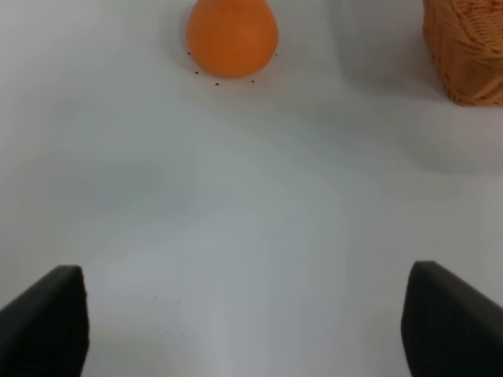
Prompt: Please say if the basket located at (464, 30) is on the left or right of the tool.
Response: right

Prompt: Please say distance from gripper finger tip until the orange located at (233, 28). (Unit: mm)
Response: 353

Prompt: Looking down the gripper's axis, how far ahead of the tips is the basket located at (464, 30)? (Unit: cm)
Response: 30.3

